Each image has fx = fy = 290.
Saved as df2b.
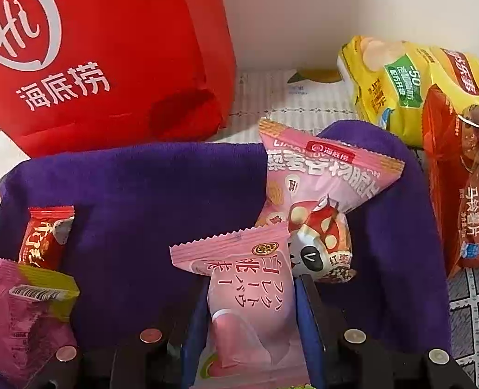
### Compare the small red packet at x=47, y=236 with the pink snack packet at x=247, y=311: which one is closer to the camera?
pink snack packet

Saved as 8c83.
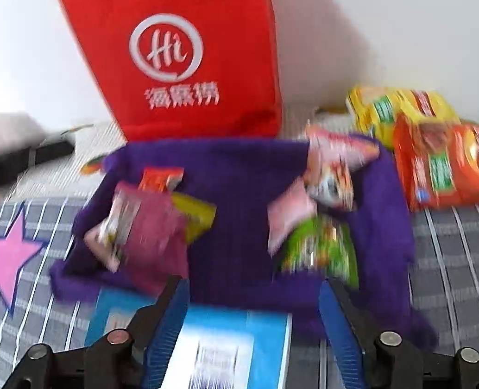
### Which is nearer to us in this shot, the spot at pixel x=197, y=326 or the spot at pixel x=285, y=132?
spot at pixel x=197, y=326

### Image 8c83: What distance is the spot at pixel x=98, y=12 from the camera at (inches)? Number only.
9.3

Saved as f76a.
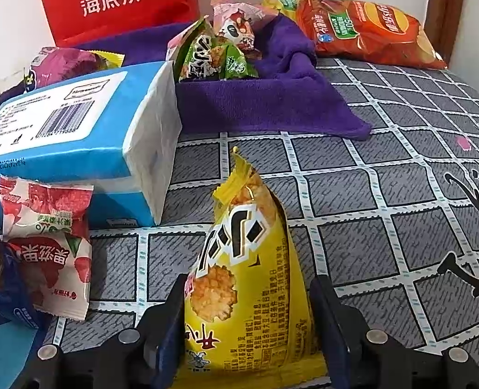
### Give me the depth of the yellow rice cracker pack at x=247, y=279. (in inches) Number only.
3.1

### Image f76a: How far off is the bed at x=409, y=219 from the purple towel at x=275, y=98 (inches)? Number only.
4.4

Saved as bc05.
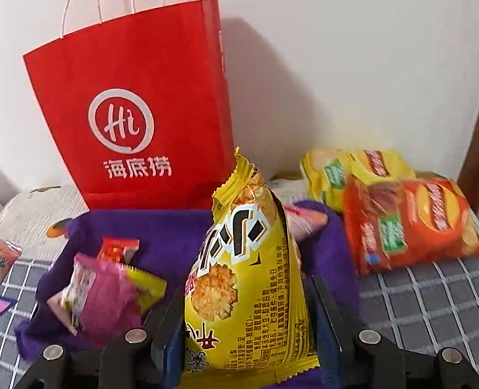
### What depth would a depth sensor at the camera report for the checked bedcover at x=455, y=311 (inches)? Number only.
9.1

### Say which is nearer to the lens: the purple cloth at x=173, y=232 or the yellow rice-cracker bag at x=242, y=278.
yellow rice-cracker bag

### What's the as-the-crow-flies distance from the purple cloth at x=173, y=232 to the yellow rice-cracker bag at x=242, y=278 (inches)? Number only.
11.1

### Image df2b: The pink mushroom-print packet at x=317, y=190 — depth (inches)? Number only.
5.3

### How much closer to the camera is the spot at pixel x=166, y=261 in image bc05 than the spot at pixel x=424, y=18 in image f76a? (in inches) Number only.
3.8

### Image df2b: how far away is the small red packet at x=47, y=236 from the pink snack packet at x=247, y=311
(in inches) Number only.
6.8

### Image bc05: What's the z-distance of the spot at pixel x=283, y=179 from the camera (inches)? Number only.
17.6

